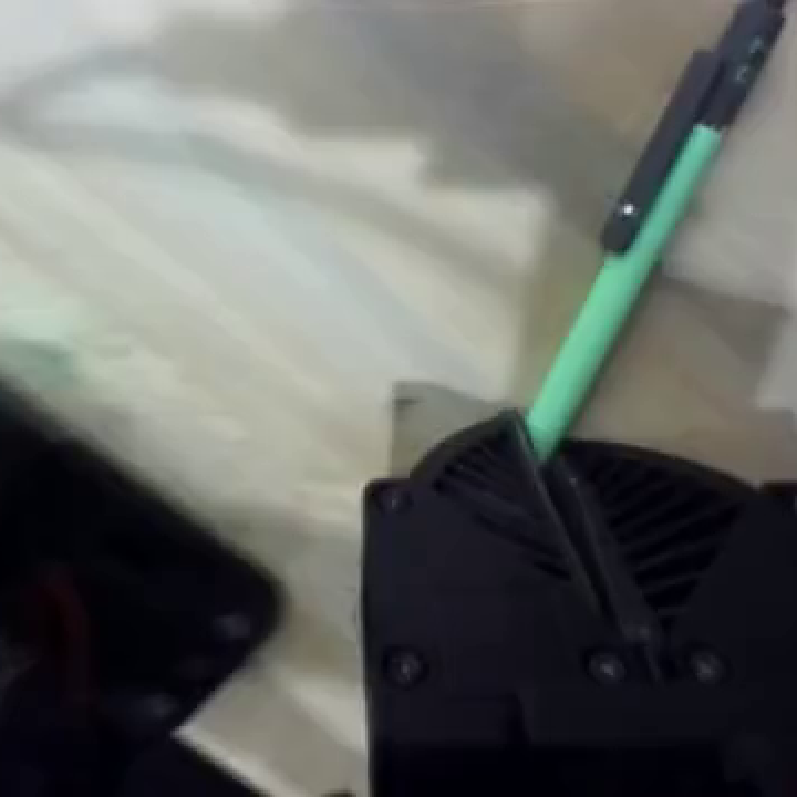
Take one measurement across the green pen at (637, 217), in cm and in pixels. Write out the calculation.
True size: about 1.6 cm
Opposite edges: (614, 205), (671, 235)
Size in the image = sqrt((671 - 614)^2 + (235 - 205)^2) = 64 px
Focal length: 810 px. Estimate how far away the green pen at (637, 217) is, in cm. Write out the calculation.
Depth = focal length * true size / size in the image = 810 * 1.6 / 64 = 20.2 cm
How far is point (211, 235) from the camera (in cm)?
20.2
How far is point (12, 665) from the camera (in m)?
0.242
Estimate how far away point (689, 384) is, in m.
0.203
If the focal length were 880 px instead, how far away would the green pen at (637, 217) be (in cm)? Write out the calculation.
Depth = focal length * true size / size in the image = 880 * 1.6 / 64 = 22.0 cm
